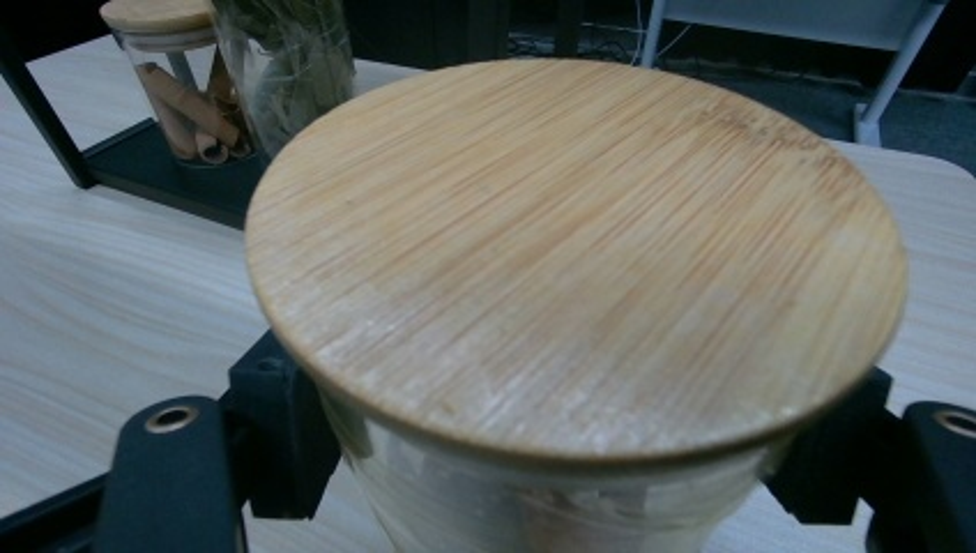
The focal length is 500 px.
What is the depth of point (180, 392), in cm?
21.7
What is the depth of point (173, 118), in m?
0.296
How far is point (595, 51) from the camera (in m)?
2.003
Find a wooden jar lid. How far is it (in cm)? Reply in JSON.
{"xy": [578, 259], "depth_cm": 6.4}
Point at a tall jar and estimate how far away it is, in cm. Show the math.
Position in the image: (281, 38)
Endpoints: (235, 80), (350, 57)
Size in the image = sqrt((350 - 235)^2 + (80 - 57)^2) = 117 px
Real size: about 5.9 cm
Depth = focal length * real size / size in the image = 500 * 5.9 / 117 = 25.2 cm
